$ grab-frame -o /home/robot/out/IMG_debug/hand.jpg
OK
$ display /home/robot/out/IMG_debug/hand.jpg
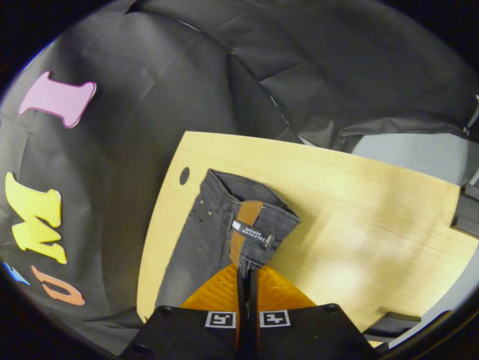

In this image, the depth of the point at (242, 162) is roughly three hundred eighty-five millimetres.
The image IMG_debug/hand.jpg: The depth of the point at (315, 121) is eight hundred ninety millimetres.
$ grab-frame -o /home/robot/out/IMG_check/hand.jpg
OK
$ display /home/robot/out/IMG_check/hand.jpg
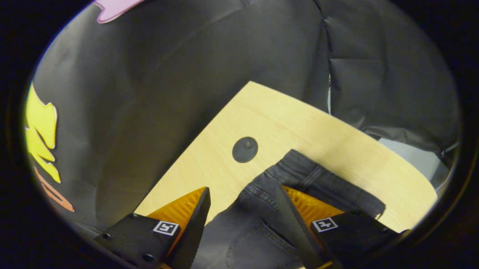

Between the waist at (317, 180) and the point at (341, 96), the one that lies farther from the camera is the point at (341, 96).
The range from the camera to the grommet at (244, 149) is three hundred sixteen millimetres.
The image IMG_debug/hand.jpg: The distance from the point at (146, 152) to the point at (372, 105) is one thousand fifty-eight millimetres.
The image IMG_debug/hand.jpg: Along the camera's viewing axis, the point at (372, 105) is six hundred forty-one millimetres out.
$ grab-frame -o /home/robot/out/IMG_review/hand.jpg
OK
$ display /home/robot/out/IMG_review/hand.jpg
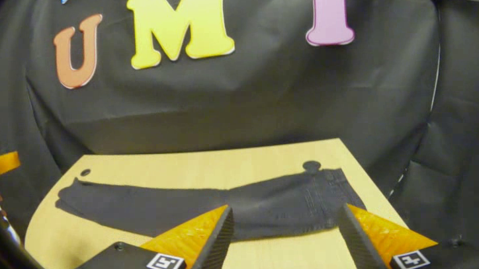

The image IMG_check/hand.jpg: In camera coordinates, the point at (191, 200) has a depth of one hundred sixteen millimetres.
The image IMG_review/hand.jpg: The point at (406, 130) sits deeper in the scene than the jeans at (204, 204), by one hundred fifty-seven millimetres.
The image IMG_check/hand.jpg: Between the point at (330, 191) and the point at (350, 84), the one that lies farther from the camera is the point at (350, 84).
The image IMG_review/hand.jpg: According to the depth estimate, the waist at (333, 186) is four hundred eighty-five millimetres from the camera.
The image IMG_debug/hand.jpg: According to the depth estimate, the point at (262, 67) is six hundred thirty-four millimetres from the camera.
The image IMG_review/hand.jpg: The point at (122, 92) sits six hundred seventy-three millimetres from the camera.
